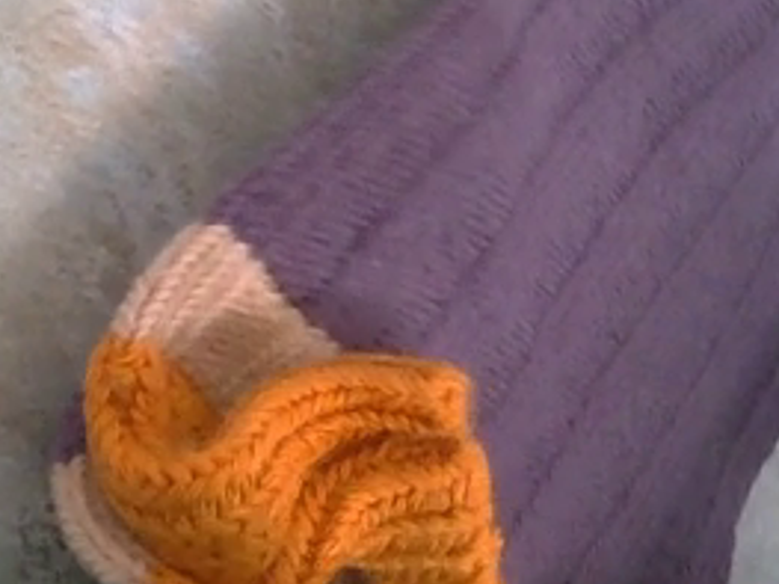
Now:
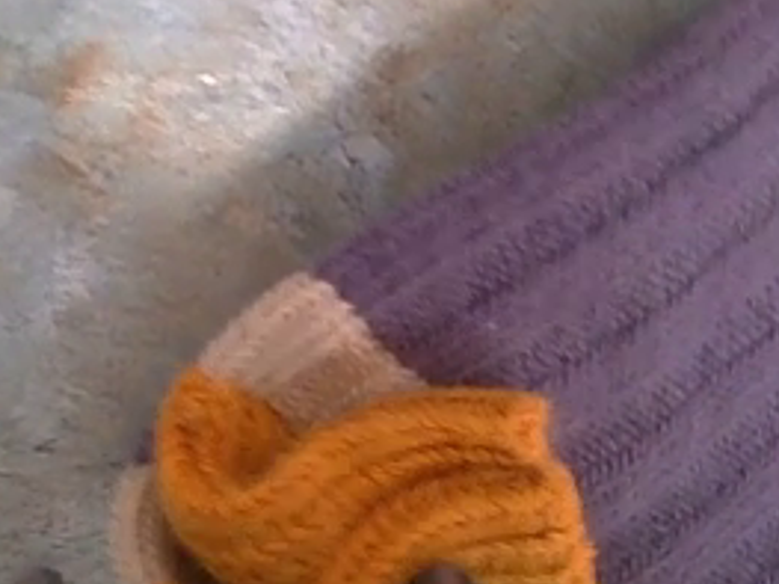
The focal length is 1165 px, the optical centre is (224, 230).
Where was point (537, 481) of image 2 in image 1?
moved
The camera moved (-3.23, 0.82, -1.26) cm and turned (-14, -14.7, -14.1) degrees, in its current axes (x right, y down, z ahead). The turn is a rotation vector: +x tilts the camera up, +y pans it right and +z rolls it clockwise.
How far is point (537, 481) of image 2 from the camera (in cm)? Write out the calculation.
Same point in image 1: it moved, so can't triangulate
Depth ≈ 9.2 cm
